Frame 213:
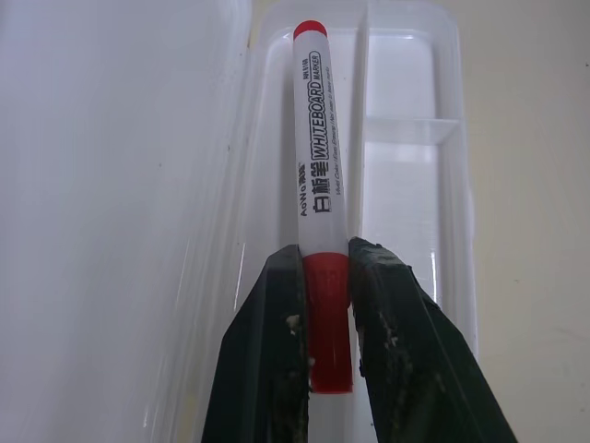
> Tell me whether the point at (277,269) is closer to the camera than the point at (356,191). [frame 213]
Yes.
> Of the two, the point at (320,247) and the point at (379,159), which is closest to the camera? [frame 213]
The point at (320,247).
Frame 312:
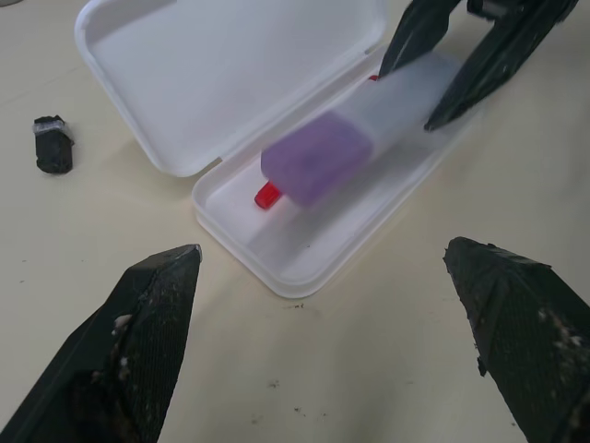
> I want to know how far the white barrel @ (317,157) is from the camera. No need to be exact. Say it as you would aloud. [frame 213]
Eleven centimetres.
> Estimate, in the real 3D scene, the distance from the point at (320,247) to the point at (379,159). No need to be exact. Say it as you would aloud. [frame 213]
Seven centimetres.
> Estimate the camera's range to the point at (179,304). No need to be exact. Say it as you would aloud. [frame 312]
Eight centimetres.
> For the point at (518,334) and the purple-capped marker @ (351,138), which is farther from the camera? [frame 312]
The purple-capped marker @ (351,138).
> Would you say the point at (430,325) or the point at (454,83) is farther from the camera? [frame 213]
The point at (454,83).
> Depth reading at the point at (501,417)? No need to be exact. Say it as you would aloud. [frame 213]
Five centimetres.
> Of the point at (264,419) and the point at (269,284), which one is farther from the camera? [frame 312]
The point at (269,284).
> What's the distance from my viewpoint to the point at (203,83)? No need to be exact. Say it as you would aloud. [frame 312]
Nineteen centimetres.
